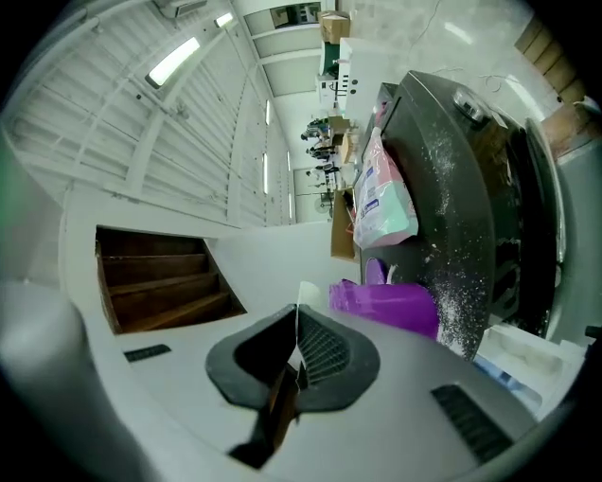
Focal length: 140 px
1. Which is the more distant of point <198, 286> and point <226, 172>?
point <226, 172>
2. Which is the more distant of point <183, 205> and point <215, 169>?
point <215, 169>
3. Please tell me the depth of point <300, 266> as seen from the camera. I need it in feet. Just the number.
5
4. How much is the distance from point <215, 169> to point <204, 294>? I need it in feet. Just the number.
6
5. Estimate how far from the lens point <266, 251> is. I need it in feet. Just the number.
6
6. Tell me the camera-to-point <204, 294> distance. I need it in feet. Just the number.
4
